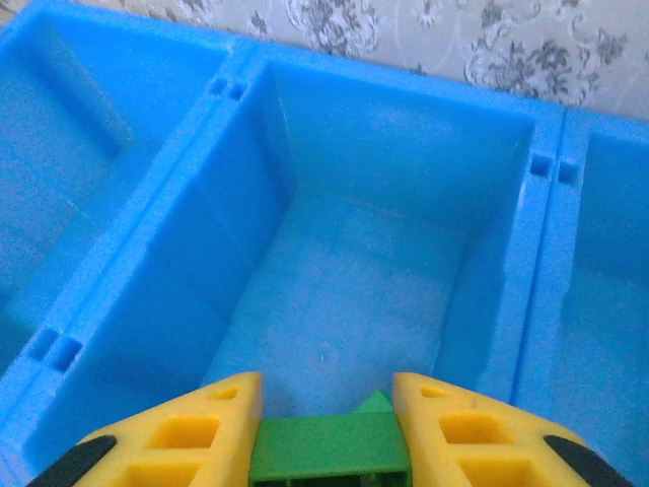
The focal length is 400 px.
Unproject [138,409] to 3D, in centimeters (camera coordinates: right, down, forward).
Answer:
(-8.7, 7.7, 18.2)

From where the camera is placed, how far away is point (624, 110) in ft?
0.613

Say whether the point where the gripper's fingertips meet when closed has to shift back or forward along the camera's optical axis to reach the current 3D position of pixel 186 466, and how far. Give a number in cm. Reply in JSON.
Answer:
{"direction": "back", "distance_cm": 3.5}

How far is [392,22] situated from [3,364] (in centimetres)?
31.6

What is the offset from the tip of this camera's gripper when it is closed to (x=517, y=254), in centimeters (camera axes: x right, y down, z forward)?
(6.9, -3.2, 5.2)

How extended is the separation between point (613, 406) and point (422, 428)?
216 mm

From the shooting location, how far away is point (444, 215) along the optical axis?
9.98 inches

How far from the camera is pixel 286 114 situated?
0.227 meters

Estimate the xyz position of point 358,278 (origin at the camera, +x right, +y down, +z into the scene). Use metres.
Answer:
(0.021, 0.023, 0.260)

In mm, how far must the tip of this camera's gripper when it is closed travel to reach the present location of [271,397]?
152

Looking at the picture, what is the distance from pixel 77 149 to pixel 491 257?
0.935 feet

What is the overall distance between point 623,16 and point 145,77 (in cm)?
25.5

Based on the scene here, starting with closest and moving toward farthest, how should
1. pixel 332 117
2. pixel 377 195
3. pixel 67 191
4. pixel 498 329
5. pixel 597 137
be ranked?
1. pixel 498 329
2. pixel 597 137
3. pixel 332 117
4. pixel 377 195
5. pixel 67 191

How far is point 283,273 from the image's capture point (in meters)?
0.266

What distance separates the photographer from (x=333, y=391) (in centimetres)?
23.1

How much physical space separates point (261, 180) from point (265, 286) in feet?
0.237

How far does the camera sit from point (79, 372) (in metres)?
0.141

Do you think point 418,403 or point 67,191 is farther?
point 67,191

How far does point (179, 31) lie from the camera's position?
0.216 meters

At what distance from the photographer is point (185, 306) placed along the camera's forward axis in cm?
19.6

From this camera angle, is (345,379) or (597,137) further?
(345,379)

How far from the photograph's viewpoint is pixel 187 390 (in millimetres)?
224

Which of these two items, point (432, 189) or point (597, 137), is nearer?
point (597, 137)

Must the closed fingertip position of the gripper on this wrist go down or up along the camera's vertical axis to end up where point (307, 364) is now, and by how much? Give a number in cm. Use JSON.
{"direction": "down", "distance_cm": 3.7}

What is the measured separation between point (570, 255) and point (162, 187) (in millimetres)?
164

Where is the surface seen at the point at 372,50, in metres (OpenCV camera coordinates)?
(0.028, -0.116, 0.235)

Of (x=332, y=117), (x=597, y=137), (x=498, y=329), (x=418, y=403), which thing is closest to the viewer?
(x=418, y=403)
